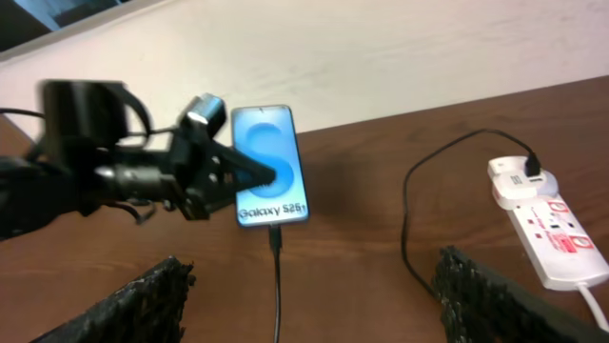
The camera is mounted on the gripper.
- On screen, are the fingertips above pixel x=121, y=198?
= no
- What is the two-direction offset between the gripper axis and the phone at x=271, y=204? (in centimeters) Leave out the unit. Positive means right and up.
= (-3.2, -9.3)
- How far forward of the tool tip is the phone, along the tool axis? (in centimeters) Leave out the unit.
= 20.4
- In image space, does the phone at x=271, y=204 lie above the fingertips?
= yes
